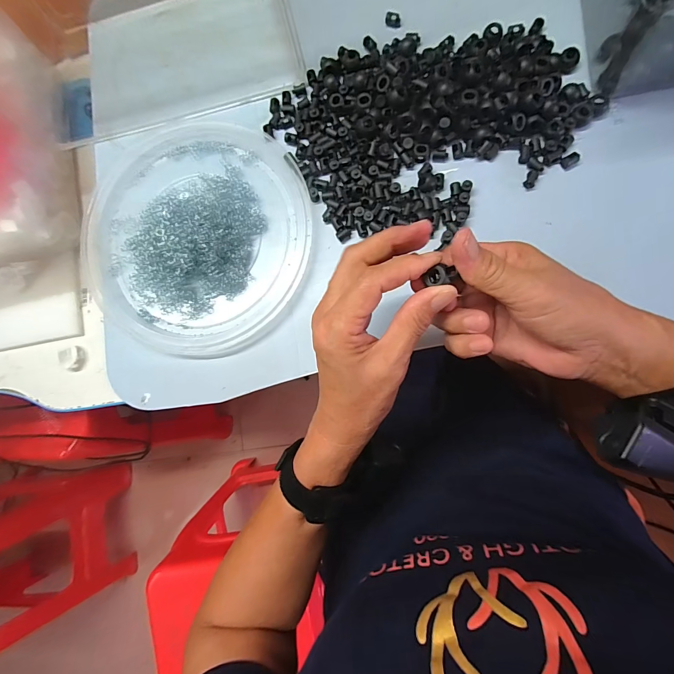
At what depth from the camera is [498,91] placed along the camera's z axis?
12.20 inches

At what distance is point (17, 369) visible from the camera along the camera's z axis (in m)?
0.471

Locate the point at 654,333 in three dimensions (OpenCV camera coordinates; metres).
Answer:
(0.183, -0.002, 0.202)

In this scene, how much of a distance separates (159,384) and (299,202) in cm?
23.0

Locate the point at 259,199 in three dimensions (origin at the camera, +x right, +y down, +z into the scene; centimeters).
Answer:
(-7.8, -13.9, 35.5)

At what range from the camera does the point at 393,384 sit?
222 millimetres

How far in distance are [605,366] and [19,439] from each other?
91.3 centimetres

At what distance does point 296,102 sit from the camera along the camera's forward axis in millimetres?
359

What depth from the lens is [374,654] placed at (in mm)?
183

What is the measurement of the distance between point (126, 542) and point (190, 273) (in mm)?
1190

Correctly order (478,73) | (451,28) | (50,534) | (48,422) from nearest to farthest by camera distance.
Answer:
(478,73) < (451,28) < (48,422) < (50,534)

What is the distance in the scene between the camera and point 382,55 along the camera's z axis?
0.347 meters

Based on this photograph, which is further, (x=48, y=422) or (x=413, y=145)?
(x=48, y=422)

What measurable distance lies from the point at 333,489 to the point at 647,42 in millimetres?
414

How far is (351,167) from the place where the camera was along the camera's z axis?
1.124 ft

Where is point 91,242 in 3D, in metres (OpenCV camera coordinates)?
(-0.258, -0.100, 0.368)

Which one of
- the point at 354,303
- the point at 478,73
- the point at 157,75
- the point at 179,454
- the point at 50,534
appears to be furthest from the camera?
the point at 50,534

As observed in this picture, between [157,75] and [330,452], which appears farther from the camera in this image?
[157,75]

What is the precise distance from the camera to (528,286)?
0.201 meters

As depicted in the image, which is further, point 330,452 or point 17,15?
point 17,15

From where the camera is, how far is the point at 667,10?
8.65 inches

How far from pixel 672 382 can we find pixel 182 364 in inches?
14.92

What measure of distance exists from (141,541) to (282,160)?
1281 mm
